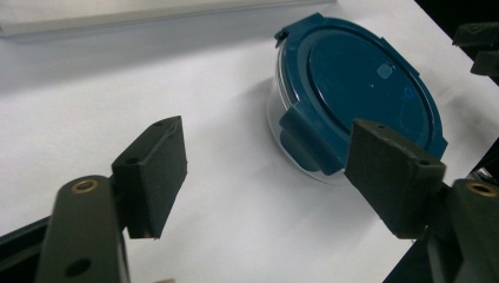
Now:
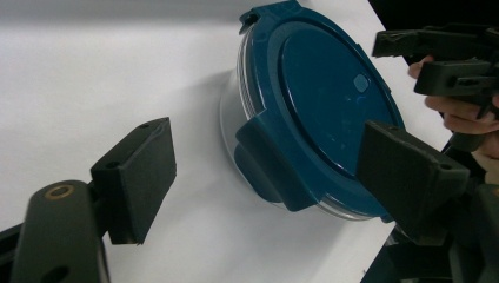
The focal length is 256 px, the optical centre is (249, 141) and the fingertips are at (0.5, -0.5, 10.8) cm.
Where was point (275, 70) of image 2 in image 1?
[305, 71]
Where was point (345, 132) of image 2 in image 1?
[370, 113]
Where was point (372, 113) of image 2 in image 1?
[397, 95]
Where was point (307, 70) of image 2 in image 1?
[332, 67]
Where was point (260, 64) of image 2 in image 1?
[292, 68]
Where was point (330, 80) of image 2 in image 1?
[354, 73]
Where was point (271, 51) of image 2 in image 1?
[300, 57]
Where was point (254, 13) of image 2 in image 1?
[285, 31]
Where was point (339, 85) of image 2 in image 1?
[363, 75]
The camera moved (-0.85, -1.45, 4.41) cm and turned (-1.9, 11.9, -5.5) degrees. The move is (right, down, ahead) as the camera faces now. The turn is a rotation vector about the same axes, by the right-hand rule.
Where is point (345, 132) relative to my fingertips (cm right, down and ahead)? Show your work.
In image 1: (370, 113)
Lens distortion: small
Without the rotation = (370, 113) rotated by (1.9, -11.9, 5.5) degrees = (313, 115)
Parallax in x = 313 - 345 = -32 px
Pixels from centre = 313 - 249 = 64 px
Depth = (focal length * move right - pixels from centre * move ahead) / parallax = (256 * (-0.85) - 64 * 4.41) / (-32) = (-217.6 - 282.24) / (-32) = -499.84 / (-32) = 15.6 cm
Right of the camera = (x - centre x) * depth / focal length = (345 - 249) * 15.6 / 256 = 5.8 cm
Down from the camera = (y - centre y) * depth / focal length = (132 - 141) * 15.6 / 256 = -0.5 cm
From the fingertips = (right, down, depth) - fingertips = (5.8, -0.5, 15.6) - (0.5, -0.5, 10.8) = (5.3, 0.0, 4.8) cm
Is that point where the fingertips would close? no
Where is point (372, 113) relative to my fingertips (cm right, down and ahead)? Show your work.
In image 1: (397, 95)
Lens distortion: small
Without the rotation = (397, 95) rotated by (1.9, -11.9, 5.5) degrees = (337, 102)
Parallax in x = 337 - 372 = -35 px
Pixels from centre = 337 - 249 = 88 px
Depth = (focal length * move right - pixels from centre * move ahead) / parallax = (256 * (-0.85) - 88 * 4.41) / (-35) = (-217.6 - 388.08) / (-35) = -605.68 / (-35) = 17.3 cm
Right of the camera = (x - centre x) * depth / focal length = (372 - 249) * 17.3 / 256 = 8.3 cm
Down from the camera = (y - centre y) * depth / focal length = (113 - 141) * 17.3 / 256 = -1.9 cm
From the fingertips = (right, down, depth) - fingertips = (8.3, -1.9, 17.3) - (0.5, -0.5, 10.8) = (7.8, -1.4, 6.5) cm
Is that point where the fingertips would close? no
